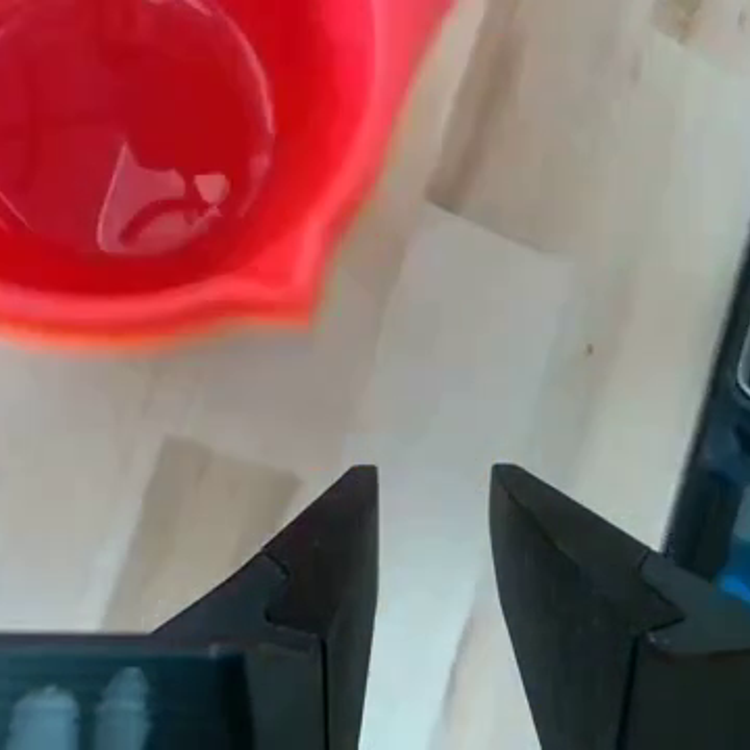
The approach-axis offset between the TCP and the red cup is 4.3 cm.
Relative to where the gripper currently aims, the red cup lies 7.0 cm left and 5.0 cm up.
